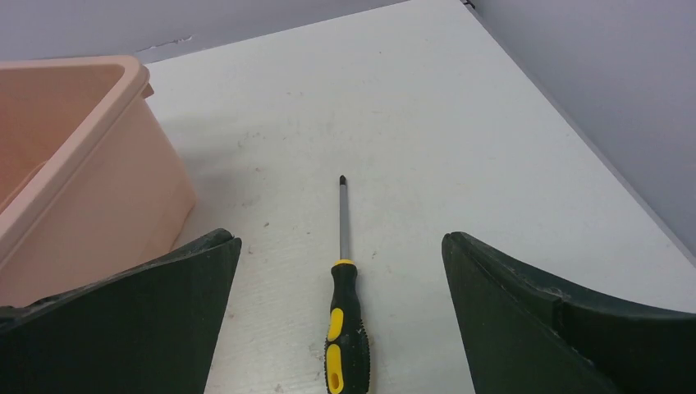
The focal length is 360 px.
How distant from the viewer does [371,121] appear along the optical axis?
0.394 meters

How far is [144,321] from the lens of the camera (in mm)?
82

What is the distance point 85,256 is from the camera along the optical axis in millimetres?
223

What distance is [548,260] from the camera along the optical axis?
0.269 metres

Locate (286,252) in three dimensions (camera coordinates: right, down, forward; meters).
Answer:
(-0.050, 0.048, 0.308)

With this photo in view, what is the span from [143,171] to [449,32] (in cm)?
41.6

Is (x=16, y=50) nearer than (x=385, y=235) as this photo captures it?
No

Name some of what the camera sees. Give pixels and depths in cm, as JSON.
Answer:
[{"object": "screwdriver", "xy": [345, 328], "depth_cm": 23.3}]

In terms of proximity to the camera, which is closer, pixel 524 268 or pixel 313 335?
pixel 524 268

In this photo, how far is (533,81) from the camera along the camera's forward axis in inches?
15.76

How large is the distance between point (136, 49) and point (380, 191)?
19.33 inches

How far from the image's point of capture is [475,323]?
0.377 ft

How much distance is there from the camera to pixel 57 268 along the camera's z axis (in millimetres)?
205

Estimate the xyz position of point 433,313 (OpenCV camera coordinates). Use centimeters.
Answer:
(6.4, 8.5, 25.8)

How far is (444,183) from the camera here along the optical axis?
32.8 centimetres

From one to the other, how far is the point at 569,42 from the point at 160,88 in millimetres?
513

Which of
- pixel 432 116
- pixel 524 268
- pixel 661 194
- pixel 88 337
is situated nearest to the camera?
pixel 88 337

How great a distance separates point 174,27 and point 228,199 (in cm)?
36.1
